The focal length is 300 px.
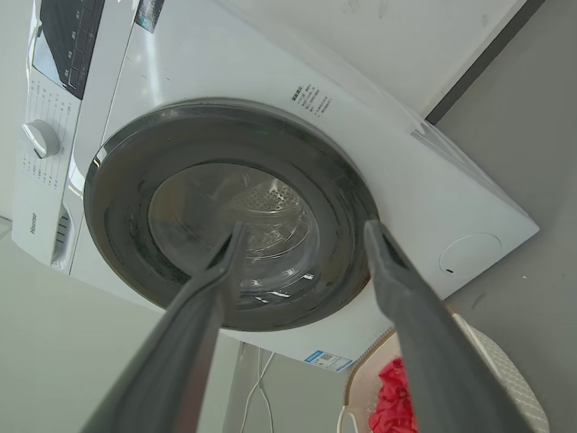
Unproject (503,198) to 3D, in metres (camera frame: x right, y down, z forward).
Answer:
(0.353, -0.030, 0.473)

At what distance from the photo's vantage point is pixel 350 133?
0.409 m

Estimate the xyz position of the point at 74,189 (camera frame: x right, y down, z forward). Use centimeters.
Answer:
(-35.7, -4.5, 50.4)

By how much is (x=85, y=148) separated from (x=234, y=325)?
0.432m

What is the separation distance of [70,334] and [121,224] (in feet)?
2.777

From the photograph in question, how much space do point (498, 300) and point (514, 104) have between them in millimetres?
498

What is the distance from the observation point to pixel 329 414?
0.826 m

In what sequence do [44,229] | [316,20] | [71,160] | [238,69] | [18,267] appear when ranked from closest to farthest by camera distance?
[238,69] < [71,160] < [44,229] < [316,20] < [18,267]

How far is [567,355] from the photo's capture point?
0.414 m

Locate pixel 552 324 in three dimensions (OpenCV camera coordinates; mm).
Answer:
(420, 172, 448)

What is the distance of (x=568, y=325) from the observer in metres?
0.428

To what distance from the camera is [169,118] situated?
1.205 ft

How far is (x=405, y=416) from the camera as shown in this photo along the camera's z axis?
492 mm

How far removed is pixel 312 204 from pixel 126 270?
1.240 ft

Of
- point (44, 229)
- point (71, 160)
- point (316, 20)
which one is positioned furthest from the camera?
point (316, 20)

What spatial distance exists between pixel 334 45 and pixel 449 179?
60.0 cm

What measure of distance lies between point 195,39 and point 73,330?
1156mm

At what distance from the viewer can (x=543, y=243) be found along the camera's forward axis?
51.3 cm

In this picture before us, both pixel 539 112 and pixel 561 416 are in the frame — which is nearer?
pixel 561 416

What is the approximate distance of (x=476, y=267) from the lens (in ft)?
1.813

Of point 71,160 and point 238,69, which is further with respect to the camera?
point 71,160

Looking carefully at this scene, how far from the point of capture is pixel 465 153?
2.579ft

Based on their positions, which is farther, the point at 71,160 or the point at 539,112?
the point at 539,112
